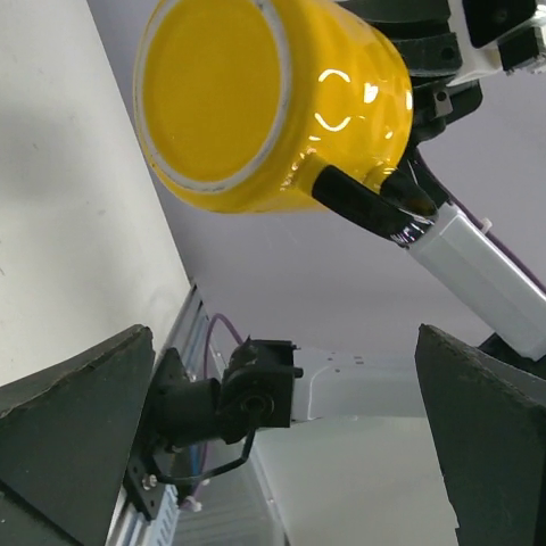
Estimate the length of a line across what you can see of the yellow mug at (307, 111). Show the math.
Actual size: about 11.2 cm
Endpoints: (135, 95), (412, 121)
Size in the image = sqrt((412 - 135)^2 + (121 - 95)^2) = 278 px
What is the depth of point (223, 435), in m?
0.43
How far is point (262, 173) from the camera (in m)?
0.14
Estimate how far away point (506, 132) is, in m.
0.63
